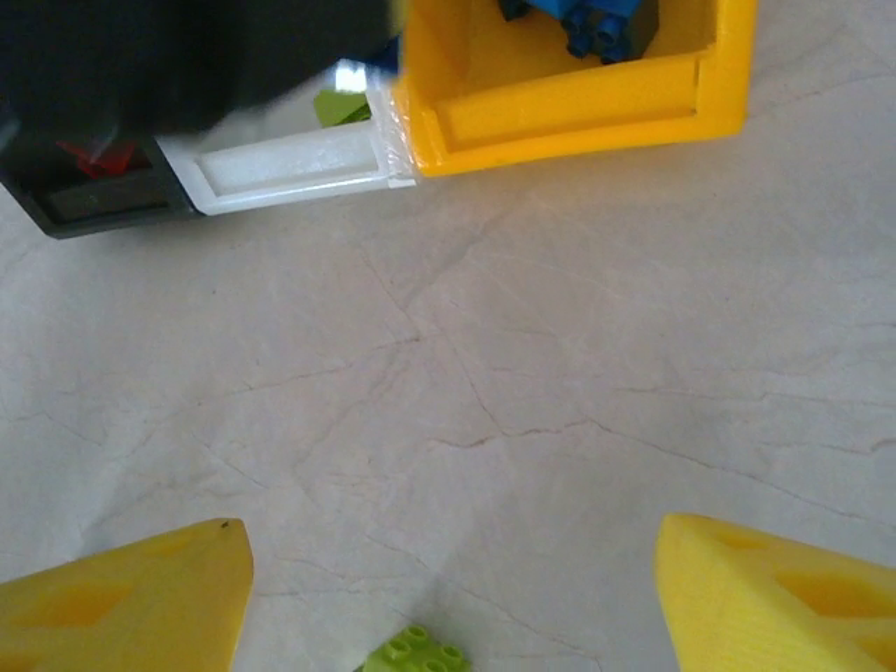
Input: To get the orange-yellow bin at (493, 91) onto the green lego at (415, 644), is the required image direction down or up?
Output: down
Input: Sideways direction to move the gripper toward the green lego at (415, 644)?
Output: left
Input: gripper right or left of the orange-yellow bin at (493, 91)?
Output: left
